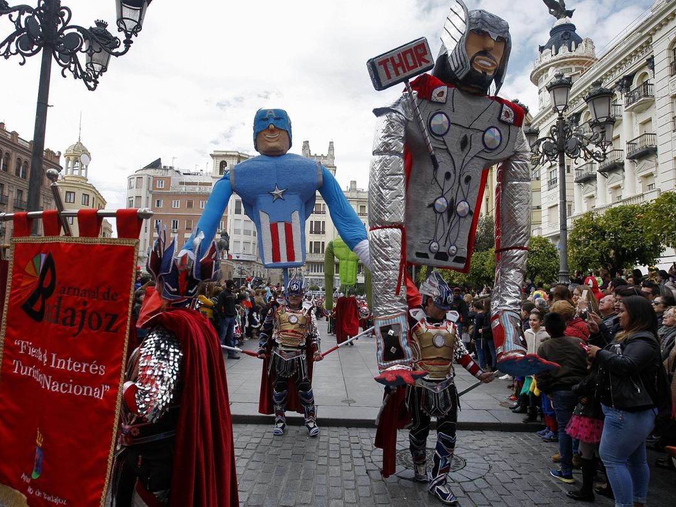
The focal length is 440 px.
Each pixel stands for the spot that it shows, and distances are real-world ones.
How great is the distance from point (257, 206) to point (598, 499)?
4236 millimetres

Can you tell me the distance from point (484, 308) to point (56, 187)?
321 inches

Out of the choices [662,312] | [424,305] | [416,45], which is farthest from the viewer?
[662,312]

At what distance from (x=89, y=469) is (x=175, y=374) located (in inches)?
20.9

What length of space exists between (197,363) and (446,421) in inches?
97.0

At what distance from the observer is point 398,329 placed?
3.15 m

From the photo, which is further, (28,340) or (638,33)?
(638,33)

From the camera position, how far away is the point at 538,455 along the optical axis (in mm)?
4869

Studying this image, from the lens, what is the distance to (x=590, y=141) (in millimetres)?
9441

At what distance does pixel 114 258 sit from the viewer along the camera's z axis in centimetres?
210

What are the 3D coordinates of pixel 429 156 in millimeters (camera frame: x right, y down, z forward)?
(759, -805, 3705)

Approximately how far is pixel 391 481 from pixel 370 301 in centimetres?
189

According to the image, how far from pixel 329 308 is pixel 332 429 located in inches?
61.8

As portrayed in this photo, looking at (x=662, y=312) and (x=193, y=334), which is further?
(x=662, y=312)

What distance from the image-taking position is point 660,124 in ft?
64.3

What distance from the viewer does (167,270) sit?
2257 millimetres

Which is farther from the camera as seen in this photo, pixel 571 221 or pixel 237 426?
pixel 571 221

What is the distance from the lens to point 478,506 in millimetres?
3637

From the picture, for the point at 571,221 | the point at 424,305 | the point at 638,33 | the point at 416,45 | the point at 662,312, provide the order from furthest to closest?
the point at 571,221, the point at 638,33, the point at 662,312, the point at 424,305, the point at 416,45

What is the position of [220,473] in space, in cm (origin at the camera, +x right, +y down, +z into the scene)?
(-60, 112, 226)

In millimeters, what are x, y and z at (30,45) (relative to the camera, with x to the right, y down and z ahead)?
(-3722, -2513, 5289)

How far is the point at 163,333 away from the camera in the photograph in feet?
7.15

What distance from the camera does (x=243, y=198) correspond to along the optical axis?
504cm
